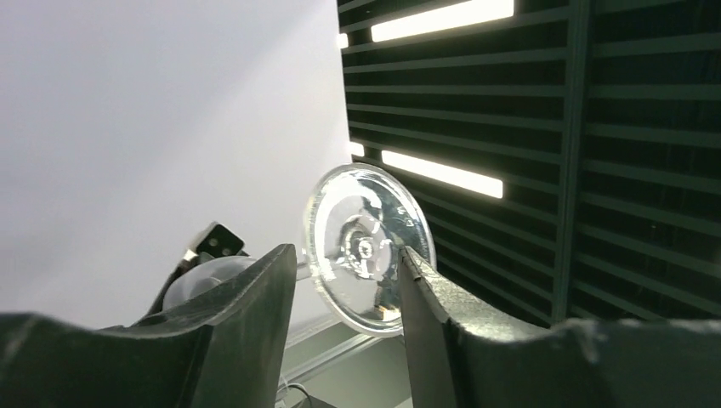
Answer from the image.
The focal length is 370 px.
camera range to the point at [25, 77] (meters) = 0.54
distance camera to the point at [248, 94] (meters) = 0.73
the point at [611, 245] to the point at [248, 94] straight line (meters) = 1.78
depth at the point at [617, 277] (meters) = 1.73
